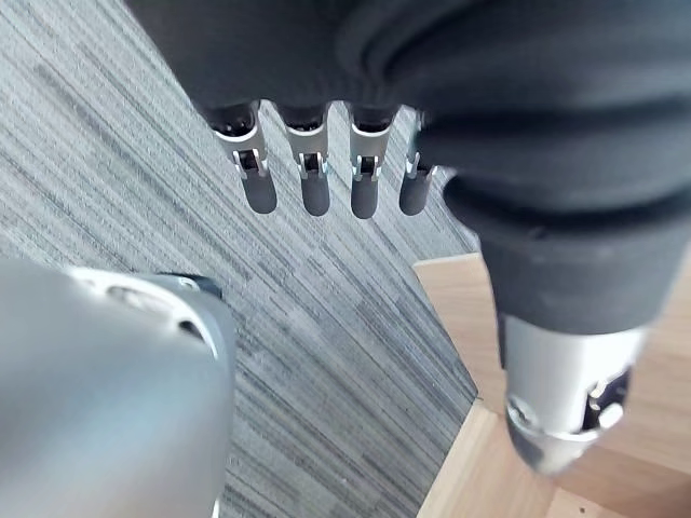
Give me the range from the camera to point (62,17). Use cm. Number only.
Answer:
48.7
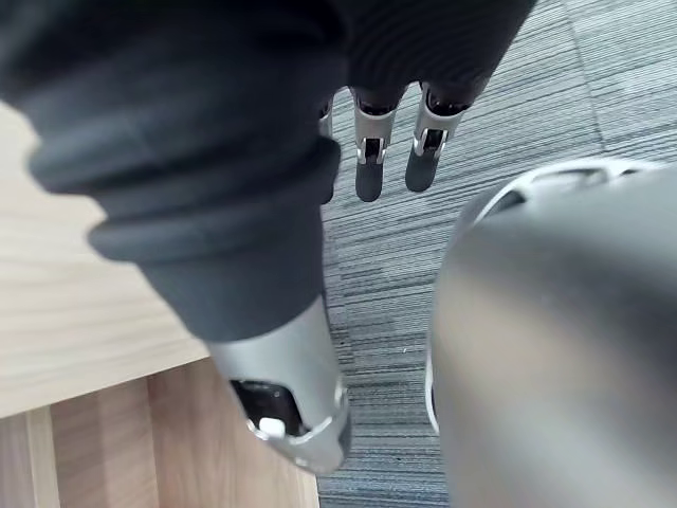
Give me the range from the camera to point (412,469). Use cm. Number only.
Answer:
59.0
